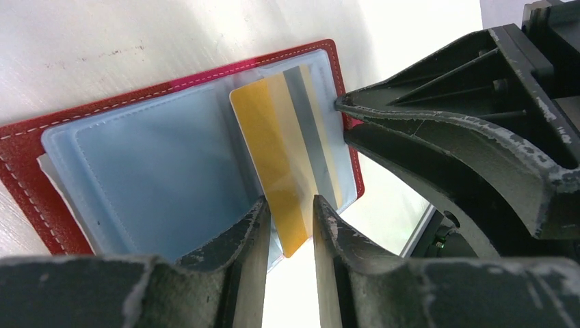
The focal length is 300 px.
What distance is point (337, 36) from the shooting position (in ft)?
0.58

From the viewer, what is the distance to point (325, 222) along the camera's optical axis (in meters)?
0.10

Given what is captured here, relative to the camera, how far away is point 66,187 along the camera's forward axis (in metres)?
0.10

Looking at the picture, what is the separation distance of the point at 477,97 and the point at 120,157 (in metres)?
0.14

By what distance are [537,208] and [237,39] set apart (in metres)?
0.13

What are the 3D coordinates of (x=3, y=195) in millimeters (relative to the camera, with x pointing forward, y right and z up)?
(89, -88, -9)

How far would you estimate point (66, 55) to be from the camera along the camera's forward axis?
94 mm

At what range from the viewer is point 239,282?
6.2cm

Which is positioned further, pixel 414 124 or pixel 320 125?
pixel 320 125

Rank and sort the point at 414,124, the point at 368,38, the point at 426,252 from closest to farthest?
the point at 414,124 < the point at 368,38 < the point at 426,252

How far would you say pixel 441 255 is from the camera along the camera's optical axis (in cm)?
26.8

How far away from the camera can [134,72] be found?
4.24 inches

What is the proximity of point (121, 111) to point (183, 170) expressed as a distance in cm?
3.0

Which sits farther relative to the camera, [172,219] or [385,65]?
[385,65]

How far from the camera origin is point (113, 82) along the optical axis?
104 millimetres

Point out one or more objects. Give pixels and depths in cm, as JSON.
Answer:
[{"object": "red card holder", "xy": [28, 198], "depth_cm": 9.1}, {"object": "yellow credit card", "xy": [273, 143], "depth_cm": 13.9}]

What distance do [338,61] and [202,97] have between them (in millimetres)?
91

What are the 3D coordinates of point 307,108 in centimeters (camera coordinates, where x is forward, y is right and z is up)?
(15.3, 0.7, 2.9)
